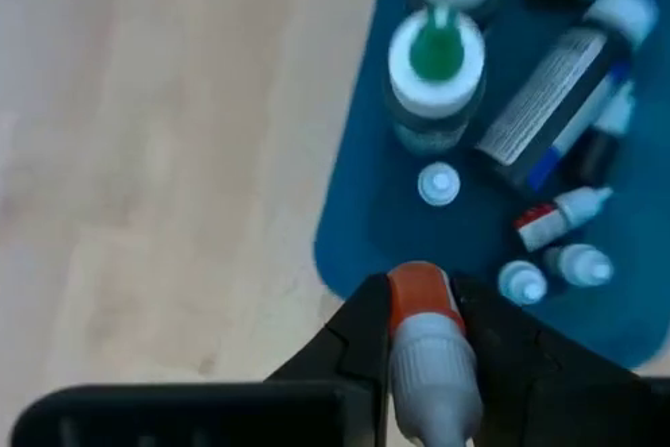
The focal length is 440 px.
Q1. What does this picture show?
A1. A black gripper holds a small bottle with a ridged white-grey cap and an orange-red body, near a blue tray of assorted bottles on a light wooden surface.

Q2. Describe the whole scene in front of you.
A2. You are looking down at a light wooden surface with a blue tray on the right that holds several bottles, some standing and some lying down. One standing bottle has a white top with a green tip, and several smaller bottles have pale caps. At the bottom of the view, your black gripper holds a small orange-red bottle with a ridged white-grey cap.

Q3. how wide would u say the green nozzle at [436, 60] is
A3. ~0.016 m.

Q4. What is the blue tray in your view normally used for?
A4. Holding or carrying items

